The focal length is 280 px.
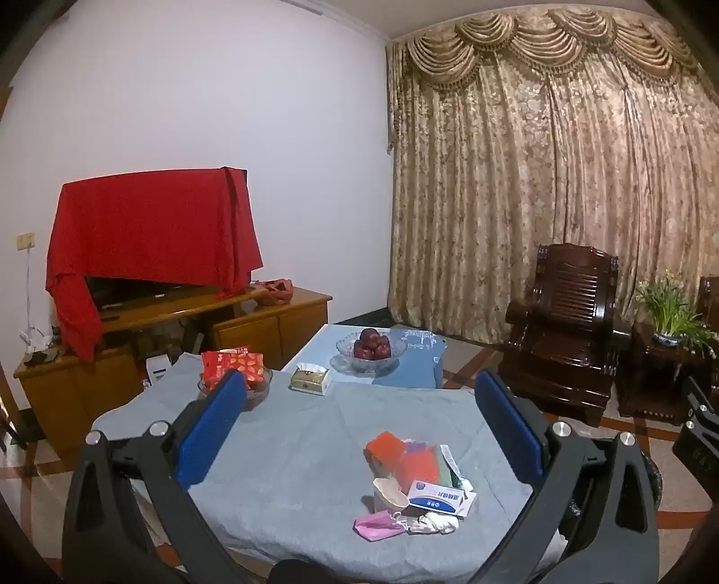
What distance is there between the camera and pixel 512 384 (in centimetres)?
148.3

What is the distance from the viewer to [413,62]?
88.60 inches

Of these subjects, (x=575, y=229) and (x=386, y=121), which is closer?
(x=575, y=229)

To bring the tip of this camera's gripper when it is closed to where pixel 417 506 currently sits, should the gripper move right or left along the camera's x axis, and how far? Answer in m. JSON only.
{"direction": "right", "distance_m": 0.104}

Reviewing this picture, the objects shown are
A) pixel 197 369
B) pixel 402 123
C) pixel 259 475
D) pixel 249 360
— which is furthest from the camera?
pixel 402 123

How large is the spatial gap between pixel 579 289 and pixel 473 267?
3.423 feet

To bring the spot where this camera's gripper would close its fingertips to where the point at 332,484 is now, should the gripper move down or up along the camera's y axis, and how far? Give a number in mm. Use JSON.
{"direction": "down", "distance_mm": 386}

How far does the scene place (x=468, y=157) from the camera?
224.6cm

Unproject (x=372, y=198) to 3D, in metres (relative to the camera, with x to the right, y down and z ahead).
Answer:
(0.105, -0.981, 2.696)

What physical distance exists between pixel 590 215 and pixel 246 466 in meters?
2.548

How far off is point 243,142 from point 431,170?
1801 mm

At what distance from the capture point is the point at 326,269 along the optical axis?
240.0 centimetres

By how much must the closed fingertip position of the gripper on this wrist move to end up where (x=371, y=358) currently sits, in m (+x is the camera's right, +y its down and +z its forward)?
(0.036, 0.205, 0.890)

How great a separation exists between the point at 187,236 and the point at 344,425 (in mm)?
1205

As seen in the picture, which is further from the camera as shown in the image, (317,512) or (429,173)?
(429,173)

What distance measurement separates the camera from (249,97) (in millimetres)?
1541

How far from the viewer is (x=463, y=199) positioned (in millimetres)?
2370

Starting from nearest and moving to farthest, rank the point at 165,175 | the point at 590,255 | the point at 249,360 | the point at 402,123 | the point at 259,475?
the point at 259,475 → the point at 249,360 → the point at 165,175 → the point at 590,255 → the point at 402,123

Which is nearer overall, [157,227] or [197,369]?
[197,369]

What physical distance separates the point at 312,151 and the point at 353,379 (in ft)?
6.237

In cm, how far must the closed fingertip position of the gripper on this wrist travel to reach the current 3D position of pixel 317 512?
50.9

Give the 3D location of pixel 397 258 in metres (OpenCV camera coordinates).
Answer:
(0.392, -0.396, 2.989)

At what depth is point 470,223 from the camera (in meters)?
2.375

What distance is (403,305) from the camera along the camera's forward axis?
9.909 feet

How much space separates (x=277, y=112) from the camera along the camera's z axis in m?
1.743

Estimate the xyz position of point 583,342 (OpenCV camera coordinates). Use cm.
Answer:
(156.9, 33.8, 146.9)

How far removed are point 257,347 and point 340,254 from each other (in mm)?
1261
